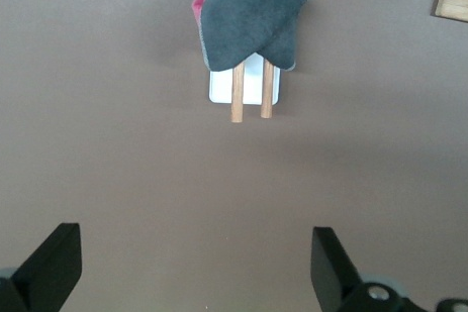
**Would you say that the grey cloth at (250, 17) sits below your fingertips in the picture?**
No.

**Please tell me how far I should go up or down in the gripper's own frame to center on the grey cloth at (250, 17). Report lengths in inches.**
5.2 inches up.

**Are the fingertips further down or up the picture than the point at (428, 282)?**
Up.

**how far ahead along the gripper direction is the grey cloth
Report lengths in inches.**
~12.0 inches.

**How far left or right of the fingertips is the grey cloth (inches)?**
1.6 inches to the right.

